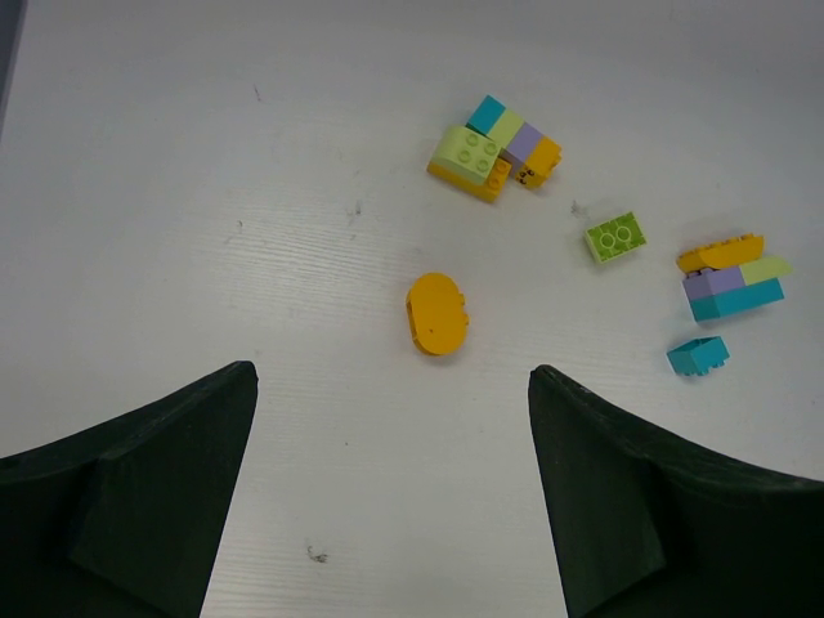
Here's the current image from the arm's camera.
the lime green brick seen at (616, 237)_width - 0.030 m.
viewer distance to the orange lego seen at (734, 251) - 0.418 m.
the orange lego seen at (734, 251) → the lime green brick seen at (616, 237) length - 0.100 m.
